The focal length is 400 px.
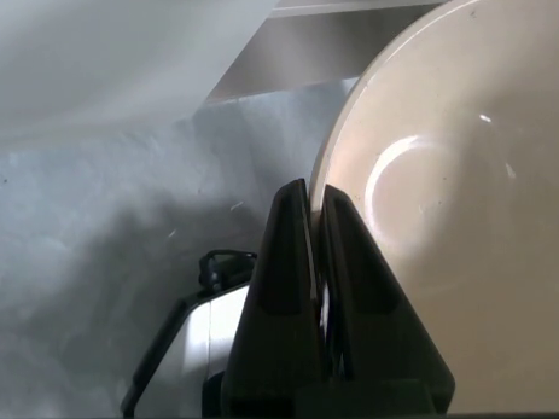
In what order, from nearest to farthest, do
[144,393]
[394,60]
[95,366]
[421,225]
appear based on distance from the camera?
[394,60] < [421,225] < [144,393] < [95,366]

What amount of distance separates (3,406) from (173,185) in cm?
45.3

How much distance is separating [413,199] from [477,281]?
49mm

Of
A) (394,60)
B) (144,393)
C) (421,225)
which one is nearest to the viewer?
(394,60)

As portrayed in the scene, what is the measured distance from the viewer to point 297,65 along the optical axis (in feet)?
2.124

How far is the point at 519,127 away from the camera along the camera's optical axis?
6.78 inches

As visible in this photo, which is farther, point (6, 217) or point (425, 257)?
point (6, 217)

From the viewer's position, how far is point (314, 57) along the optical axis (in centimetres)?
66.0

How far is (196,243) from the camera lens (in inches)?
28.91

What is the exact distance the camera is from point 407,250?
178 mm

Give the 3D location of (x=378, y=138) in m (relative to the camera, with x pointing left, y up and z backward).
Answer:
(-0.041, 0.030, -0.162)

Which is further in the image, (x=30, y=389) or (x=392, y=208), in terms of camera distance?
(x=30, y=389)

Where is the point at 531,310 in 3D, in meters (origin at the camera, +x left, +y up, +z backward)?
(-0.112, -0.045, -0.171)

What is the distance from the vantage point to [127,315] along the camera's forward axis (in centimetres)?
69.1

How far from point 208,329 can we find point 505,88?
0.441 m

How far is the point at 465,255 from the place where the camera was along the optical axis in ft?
0.597

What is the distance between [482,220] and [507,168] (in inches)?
1.04

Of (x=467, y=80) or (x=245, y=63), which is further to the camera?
(x=245, y=63)

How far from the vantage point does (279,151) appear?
31.62 inches

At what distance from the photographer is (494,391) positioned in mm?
151

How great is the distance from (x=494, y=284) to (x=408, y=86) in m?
0.100

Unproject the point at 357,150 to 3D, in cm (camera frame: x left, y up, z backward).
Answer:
(-3.1, 2.4, -15.7)

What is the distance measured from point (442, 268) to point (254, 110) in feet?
2.132
